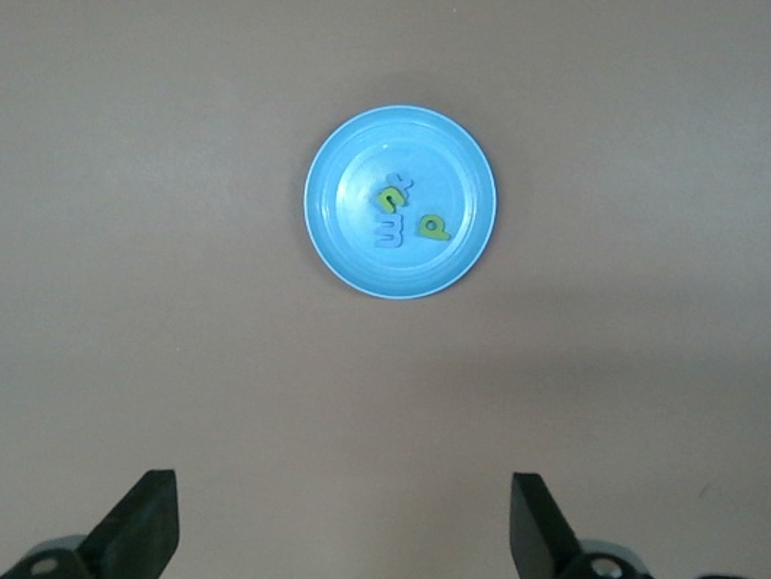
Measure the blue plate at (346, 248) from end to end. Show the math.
Actual size ≈ 20.2 cm
Endpoints: (303, 202), (497, 202)
Size in pixels = 497 − 303 = 194 px
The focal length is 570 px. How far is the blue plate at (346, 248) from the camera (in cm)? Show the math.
Depth = focal length × actual size ÷ size in pixels = 570 × 20.2 ÷ 194 = 59.4 cm
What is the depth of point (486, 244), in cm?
61.3
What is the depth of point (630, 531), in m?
0.647
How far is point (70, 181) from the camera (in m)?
0.614
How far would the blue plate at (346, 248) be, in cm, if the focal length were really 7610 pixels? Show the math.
Depth = focal length × actual size ÷ size in pixels = 7610 × 20.2 ÷ 194 = 792.4 cm
